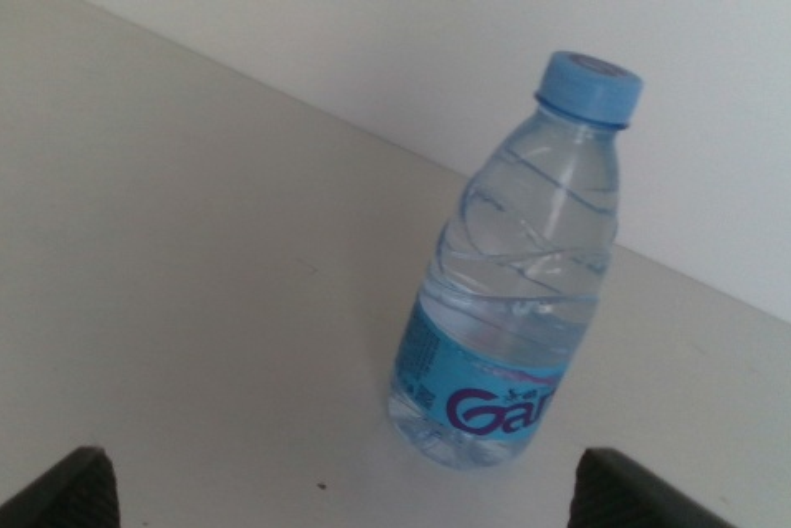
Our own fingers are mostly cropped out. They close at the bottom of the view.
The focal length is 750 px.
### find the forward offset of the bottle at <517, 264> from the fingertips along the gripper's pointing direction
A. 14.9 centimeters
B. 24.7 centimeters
A. 14.9 centimeters

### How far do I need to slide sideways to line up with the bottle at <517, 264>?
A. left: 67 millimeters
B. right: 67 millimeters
B. right: 67 millimeters

